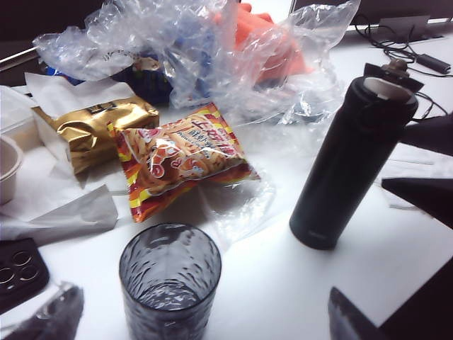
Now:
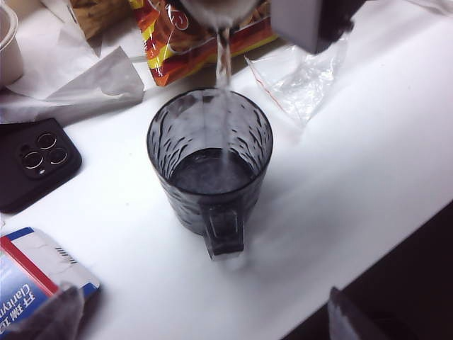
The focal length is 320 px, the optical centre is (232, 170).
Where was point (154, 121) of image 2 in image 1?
[128, 247]
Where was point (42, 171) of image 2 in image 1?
[10, 287]
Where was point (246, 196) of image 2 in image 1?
[197, 315]
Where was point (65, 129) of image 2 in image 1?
[40, 248]
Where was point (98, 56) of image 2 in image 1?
[83, 188]
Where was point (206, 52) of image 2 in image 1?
[175, 192]
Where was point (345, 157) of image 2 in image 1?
[285, 286]
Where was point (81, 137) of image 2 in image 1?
[54, 257]
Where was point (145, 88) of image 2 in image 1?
[118, 217]
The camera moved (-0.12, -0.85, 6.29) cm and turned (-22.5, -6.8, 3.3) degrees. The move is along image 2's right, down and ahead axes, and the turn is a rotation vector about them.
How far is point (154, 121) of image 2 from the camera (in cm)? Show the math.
Match in image 1: (128, 247)
Lens distortion: small
Corrected for the turn = (128, 247) rotated by (22.5, 6.8, -3.3) degrees = (171, 124)
Parallax in x = 171 - 154 = 17 px
Pixels from centre = 171 - 232 = -61 px
Depth = (focal length * move right - pixels from centre * move ahead) / parallax = (320 * (-0.12) - (-61) * 6.29) / 17 = (-38.4 - (-383.69)) / 17 = 345.29 / 17 = 20.3 cm
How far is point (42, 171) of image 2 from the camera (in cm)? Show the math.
Match in image 1: (10, 287)
Lens distortion: small
Corrected for the turn = (10, 287) rotated by (22.5, 6.8, -3.3) degrees = (77, 163)
Parallax in x = 77 - 42 = 35 px
Pixels from centre = 77 - 232 = -155 px
Depth = (focal length * move right - pixels from centre * move ahead) / parallax = (320 * (-0.12) - (-155) * 6.29) / 35 = (-38.4 - (-974.95)) / 35 = 936.55 / 35 = 26.8 cm
